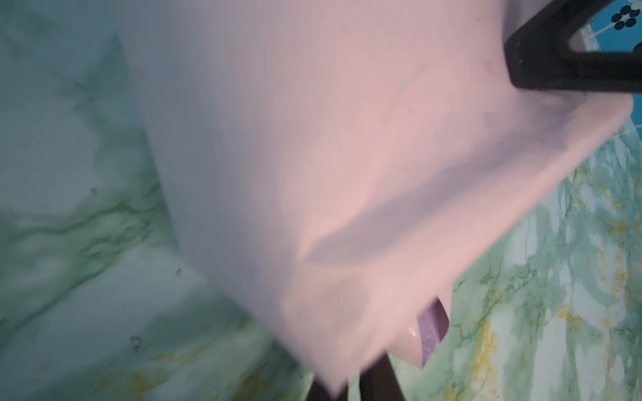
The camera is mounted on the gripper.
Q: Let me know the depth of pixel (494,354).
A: 14.8 centimetres.
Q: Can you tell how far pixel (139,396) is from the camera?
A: 8.8 centimetres.
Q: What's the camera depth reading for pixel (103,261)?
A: 8.9 centimetres.
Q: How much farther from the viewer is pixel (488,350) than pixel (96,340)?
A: 6.1 centimetres.
